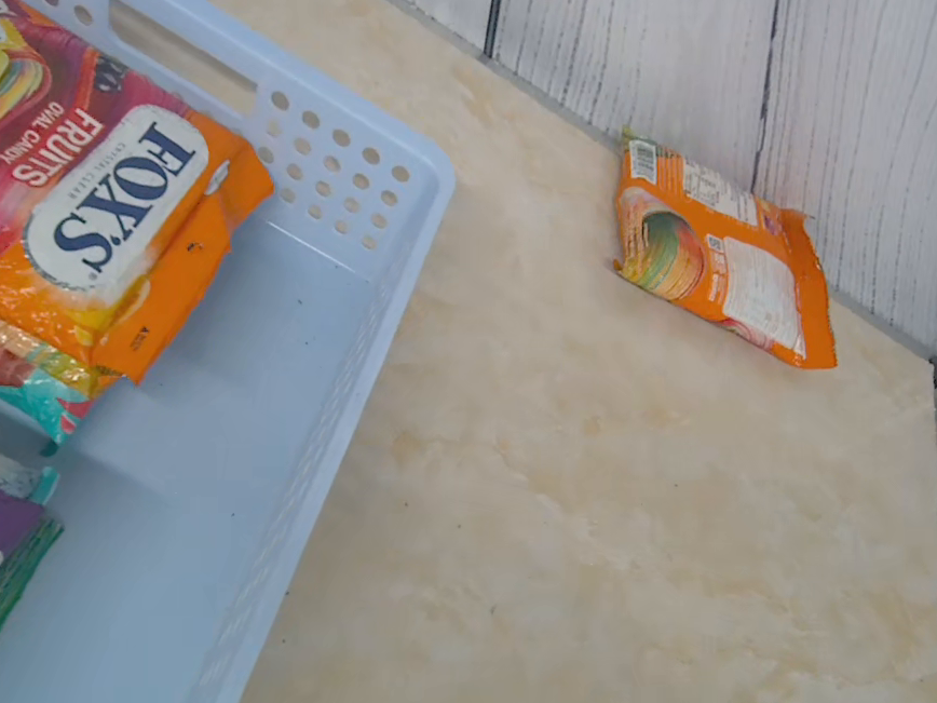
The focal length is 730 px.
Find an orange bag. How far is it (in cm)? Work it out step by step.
Position in the image: (721, 252)
Opposite edges: (617, 199), (829, 305)
Size in pixels = √((829 - 617)² + (305 - 199)²) = 237 px
Physical size ≈ 16.3 cm
Depth = focal length · physical size / size in pixels = 730 · 16.3 / 237 = 50.2 cm
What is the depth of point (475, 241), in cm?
41.9
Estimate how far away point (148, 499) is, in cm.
29.1
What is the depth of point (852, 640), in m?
0.413
